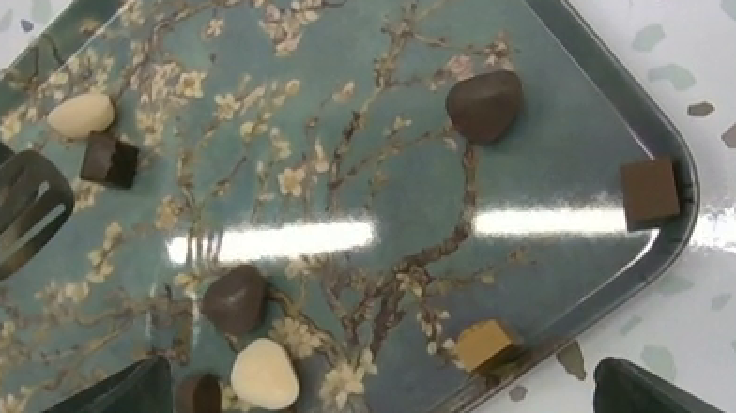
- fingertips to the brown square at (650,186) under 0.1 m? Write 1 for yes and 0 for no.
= 0
